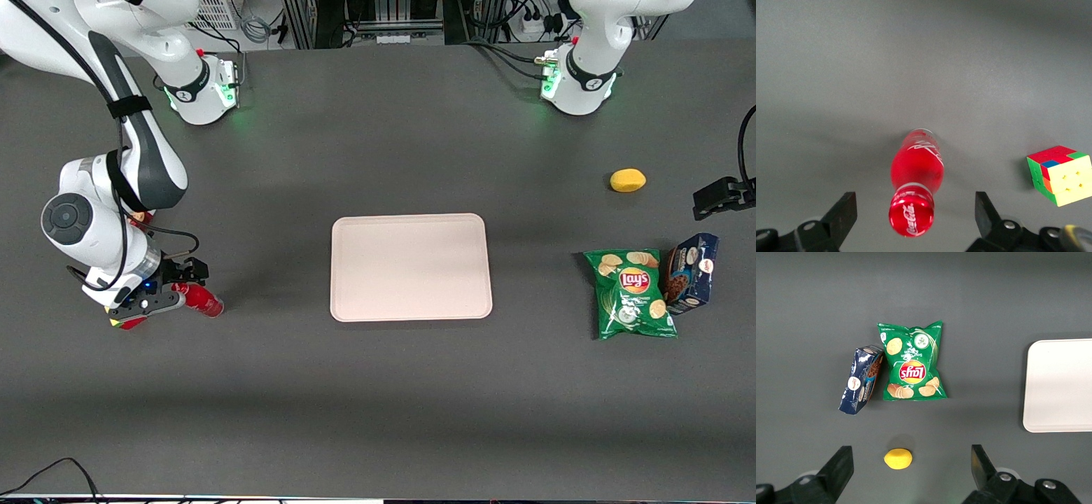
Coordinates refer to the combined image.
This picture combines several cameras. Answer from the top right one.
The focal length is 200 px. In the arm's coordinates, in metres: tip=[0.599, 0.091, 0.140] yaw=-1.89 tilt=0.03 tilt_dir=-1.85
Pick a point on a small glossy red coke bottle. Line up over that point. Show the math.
Small glossy red coke bottle: at (915, 176)
Spot straight below the gripper: (913, 195)
Gap right in the image ≈ 0.001 m
Gap up in the image ≈ 0.016 m
Image right, in the arm's axes = (cos(yaw), sin(yaw)) = (cos(-1.89), sin(-1.89)) = (-0.314, -0.949)
Image up, in the arm's axes = (-sin(yaw), cos(yaw)) = (0.949, -0.314)
Move = gap right × image right + gap up × image up = 0.001 × (-0.314, -0.949) + 0.016 × (0.949, -0.314) = (0.015, -0.006) m
New position = tip + move = (0.599, 0.091) + (0.015, -0.006) = (0.614, 0.085) m
Distance to move = √(0.015² + (-0.006)²) = 0.016 m
Lined up already (within 0.02 m)? 0.016 < 0.02, so yes
